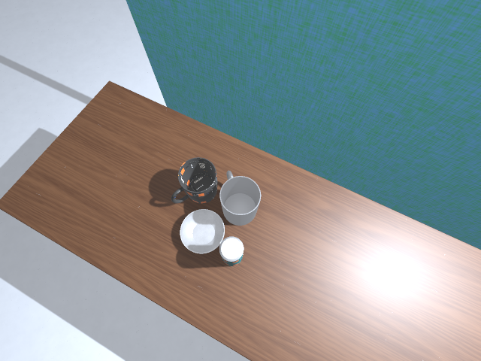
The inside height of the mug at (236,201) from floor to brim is 11.5 cm.
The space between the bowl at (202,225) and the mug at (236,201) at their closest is 1.3 cm.
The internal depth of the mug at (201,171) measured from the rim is 10.2 cm.
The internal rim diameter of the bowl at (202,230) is 11.1 cm.
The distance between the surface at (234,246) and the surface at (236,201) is 19.5 cm.
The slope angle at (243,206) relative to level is 0°.
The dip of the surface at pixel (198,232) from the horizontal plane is 0°.
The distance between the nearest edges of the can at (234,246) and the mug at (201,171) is 13.0 cm.
